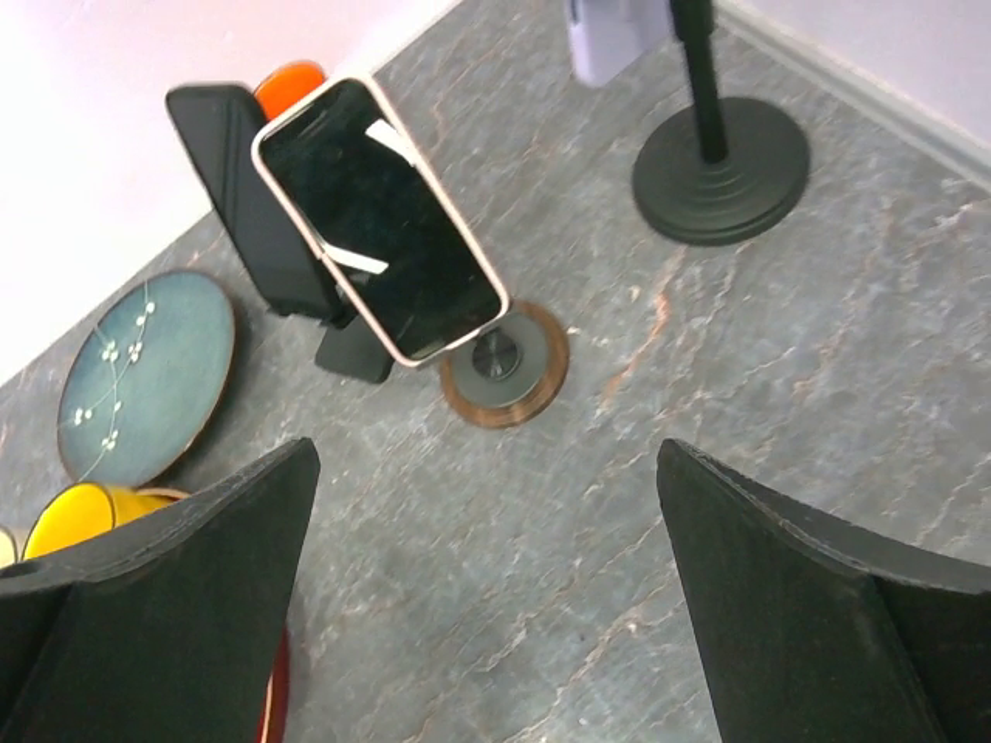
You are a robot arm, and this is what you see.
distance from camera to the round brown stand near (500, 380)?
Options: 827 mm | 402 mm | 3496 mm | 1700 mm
402 mm
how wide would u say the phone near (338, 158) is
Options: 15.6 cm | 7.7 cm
7.7 cm
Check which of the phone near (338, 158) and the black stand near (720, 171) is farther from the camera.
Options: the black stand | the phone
the black stand
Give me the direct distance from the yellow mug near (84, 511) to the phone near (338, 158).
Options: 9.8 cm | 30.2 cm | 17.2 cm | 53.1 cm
30.2 cm
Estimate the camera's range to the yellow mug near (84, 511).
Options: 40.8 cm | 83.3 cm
40.8 cm
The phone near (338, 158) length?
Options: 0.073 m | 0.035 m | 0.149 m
0.149 m
